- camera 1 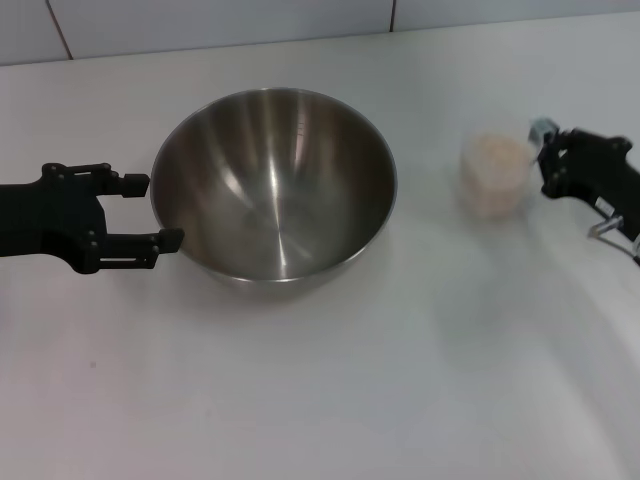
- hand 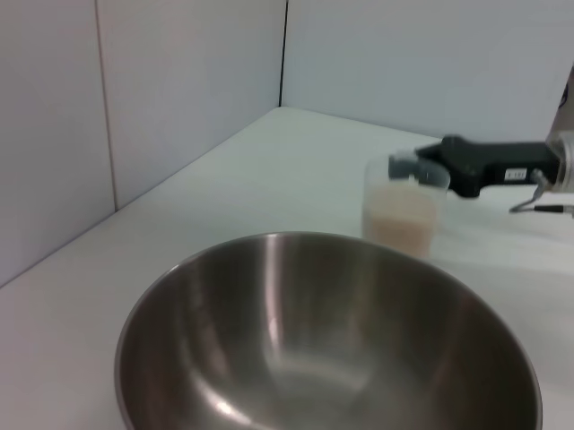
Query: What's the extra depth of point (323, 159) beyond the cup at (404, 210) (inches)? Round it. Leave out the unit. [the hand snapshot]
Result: 9
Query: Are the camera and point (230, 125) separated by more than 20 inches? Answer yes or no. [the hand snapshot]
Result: Yes.
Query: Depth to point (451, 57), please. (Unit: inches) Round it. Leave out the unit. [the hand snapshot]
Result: 29
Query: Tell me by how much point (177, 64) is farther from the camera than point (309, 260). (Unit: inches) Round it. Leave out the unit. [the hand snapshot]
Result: 7
